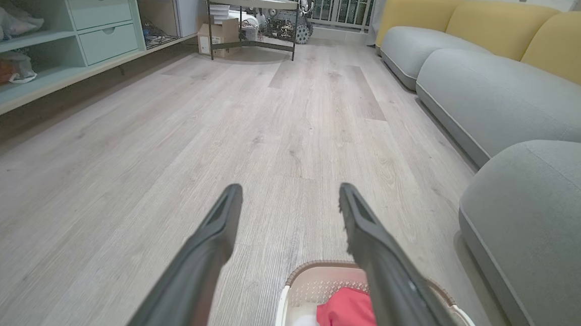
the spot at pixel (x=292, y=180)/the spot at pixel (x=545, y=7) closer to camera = spot at pixel (x=292, y=180)
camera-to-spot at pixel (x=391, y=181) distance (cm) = 93.8
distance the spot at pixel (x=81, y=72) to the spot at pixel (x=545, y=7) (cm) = 273.8
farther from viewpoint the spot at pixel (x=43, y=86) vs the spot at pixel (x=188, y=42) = spot at pixel (x=188, y=42)
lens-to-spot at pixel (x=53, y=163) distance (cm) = 88.0
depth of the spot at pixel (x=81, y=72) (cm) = 111.9
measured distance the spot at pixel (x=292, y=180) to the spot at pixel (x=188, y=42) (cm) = 219.5
